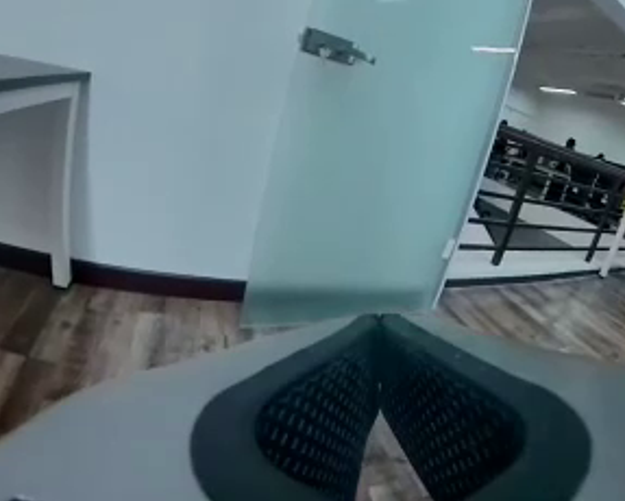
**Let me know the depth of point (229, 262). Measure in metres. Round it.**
1.41

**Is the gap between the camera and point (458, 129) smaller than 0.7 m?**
no

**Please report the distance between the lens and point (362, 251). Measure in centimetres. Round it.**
142

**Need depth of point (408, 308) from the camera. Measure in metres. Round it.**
1.72

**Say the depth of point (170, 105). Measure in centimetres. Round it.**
105

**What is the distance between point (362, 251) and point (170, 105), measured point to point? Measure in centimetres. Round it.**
94

